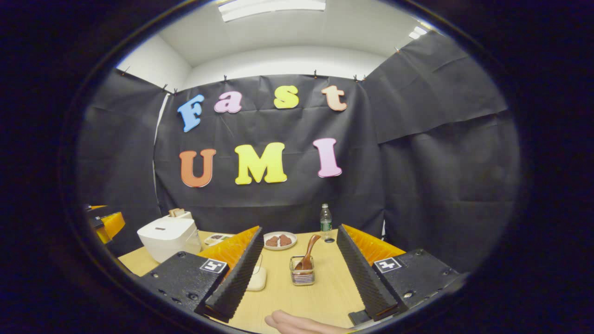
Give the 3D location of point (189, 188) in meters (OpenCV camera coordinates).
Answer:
(-0.770, 0.144, 0.851)

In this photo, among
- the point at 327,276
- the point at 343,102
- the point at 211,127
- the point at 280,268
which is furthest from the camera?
the point at 343,102

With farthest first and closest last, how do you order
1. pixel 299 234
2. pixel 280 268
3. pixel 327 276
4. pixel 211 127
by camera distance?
pixel 211 127
pixel 299 234
pixel 280 268
pixel 327 276

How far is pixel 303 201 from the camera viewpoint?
3.139ft

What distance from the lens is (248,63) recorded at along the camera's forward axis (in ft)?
3.227

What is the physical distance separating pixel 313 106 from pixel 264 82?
1.528 ft

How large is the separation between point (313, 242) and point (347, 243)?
0.403 meters

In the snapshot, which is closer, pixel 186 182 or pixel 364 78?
pixel 186 182

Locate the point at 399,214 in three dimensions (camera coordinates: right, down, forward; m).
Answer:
(0.711, 0.349, 0.808)

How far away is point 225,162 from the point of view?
3.061 ft

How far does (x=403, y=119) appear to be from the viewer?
0.706m

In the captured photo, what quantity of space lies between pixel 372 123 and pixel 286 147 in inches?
28.14

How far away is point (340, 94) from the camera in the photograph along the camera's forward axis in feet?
3.388

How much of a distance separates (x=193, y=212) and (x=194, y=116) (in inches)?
32.80

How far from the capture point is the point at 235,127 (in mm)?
959

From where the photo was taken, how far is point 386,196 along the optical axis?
963mm

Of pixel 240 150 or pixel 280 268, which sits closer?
pixel 280 268

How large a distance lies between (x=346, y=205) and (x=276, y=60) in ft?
5.191

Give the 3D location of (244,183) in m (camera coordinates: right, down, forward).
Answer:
(-0.349, 0.099, 0.943)

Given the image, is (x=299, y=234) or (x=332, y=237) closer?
(x=332, y=237)

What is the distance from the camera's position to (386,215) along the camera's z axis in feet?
3.085

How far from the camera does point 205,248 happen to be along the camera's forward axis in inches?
21.79

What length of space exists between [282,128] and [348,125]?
1.555ft
